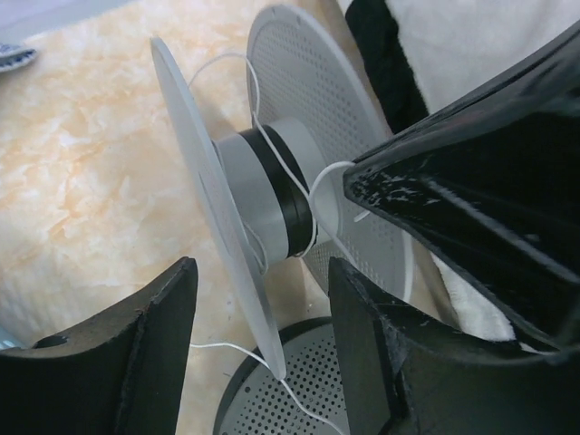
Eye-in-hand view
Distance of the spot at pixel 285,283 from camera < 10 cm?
no
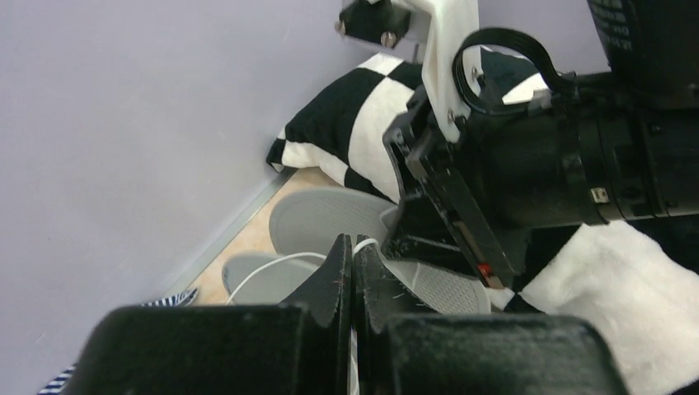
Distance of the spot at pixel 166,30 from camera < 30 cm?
no
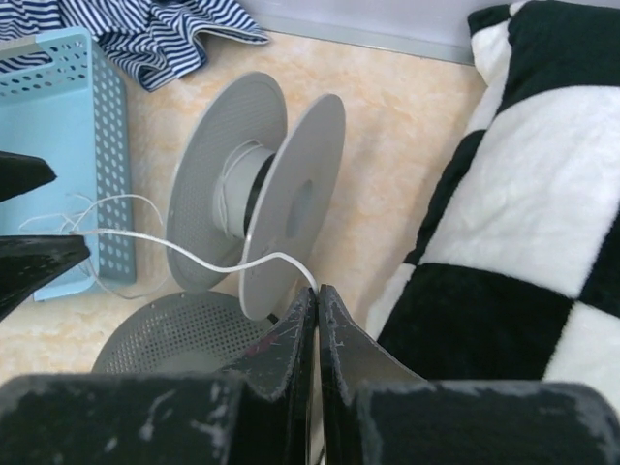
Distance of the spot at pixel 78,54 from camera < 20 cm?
no
